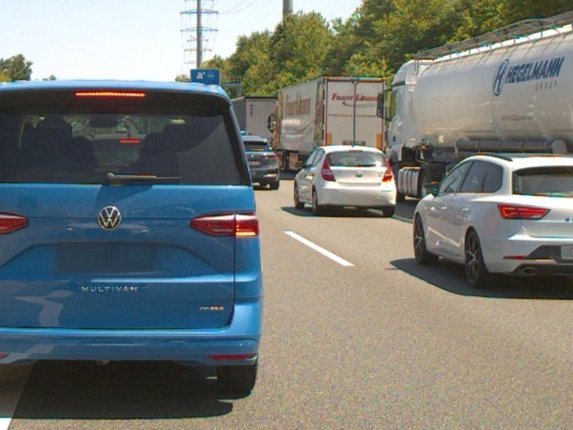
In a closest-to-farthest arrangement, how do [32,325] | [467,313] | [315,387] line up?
[32,325]
[315,387]
[467,313]

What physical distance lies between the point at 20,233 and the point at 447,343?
424 cm

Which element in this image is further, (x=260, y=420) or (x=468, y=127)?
(x=468, y=127)

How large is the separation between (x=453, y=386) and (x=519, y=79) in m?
16.7

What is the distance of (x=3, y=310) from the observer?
6.82m

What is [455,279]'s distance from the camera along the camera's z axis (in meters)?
14.7

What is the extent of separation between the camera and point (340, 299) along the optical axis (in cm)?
1260

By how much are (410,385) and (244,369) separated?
1262 millimetres

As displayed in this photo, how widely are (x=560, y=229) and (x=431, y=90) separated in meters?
17.8

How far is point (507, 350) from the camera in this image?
965 centimetres

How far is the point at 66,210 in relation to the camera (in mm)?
6818

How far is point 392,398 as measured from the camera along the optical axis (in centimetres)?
768

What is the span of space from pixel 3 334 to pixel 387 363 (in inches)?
130

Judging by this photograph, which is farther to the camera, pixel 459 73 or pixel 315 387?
pixel 459 73

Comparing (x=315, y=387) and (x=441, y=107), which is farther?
(x=441, y=107)

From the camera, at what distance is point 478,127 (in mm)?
27278

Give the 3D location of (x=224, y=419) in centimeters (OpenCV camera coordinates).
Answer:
(-36, 110, 700)

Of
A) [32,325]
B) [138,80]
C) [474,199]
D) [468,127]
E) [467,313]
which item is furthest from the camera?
[468,127]

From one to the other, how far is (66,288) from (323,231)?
15.2m

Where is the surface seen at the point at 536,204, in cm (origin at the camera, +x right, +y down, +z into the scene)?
(254, -11, 1304)

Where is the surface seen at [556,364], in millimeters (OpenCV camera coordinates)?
(1895, 1000, 9083)

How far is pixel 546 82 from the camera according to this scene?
74.4ft

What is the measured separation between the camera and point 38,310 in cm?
684
